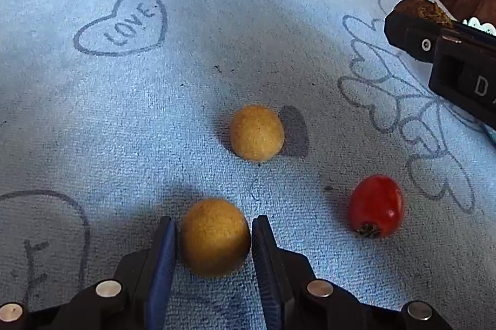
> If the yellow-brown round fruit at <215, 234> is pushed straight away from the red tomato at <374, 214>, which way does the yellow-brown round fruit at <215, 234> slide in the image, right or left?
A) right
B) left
B) left
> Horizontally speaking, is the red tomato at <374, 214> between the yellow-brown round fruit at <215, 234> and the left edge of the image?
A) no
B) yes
A) no
